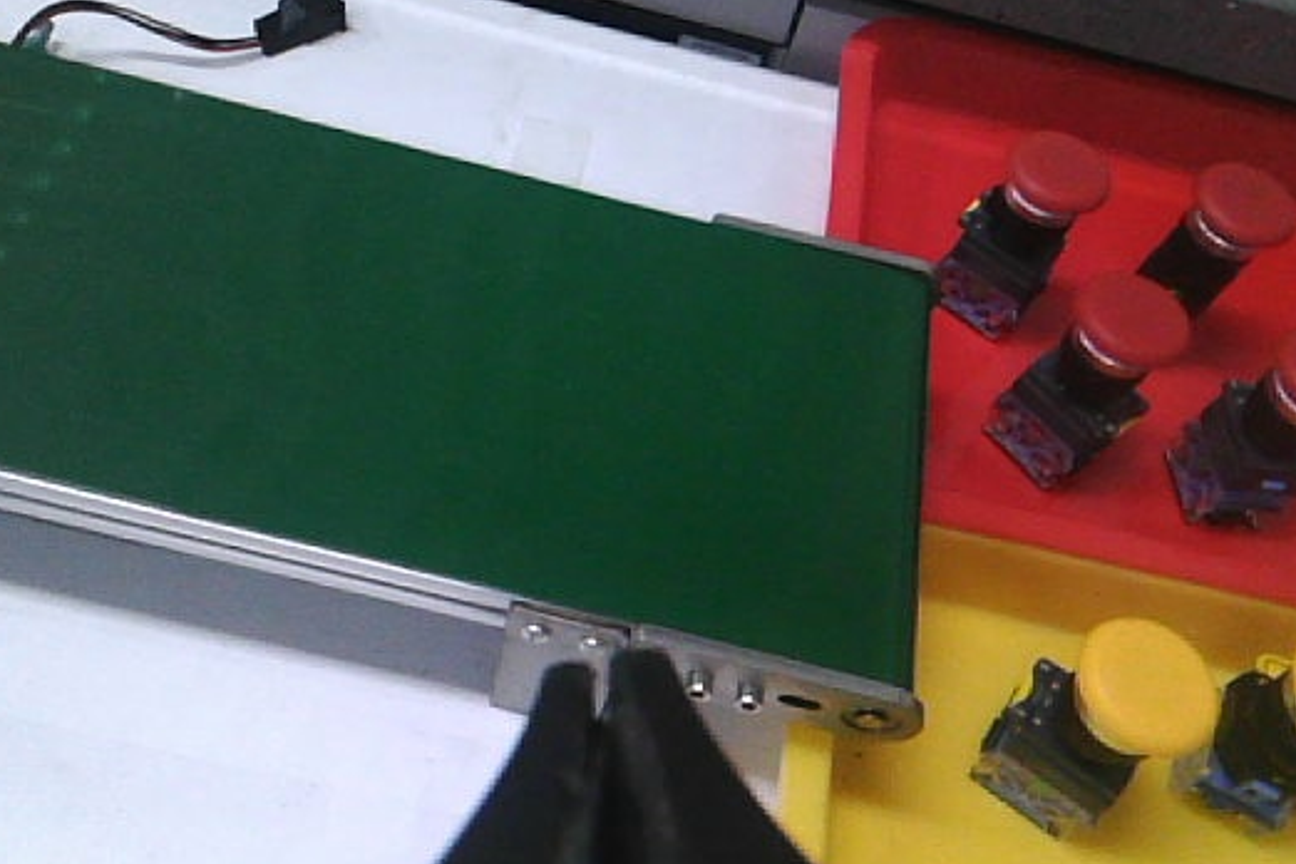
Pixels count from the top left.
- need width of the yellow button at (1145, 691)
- It measures about 0.037 m.
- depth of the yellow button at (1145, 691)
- Around 0.325 m.
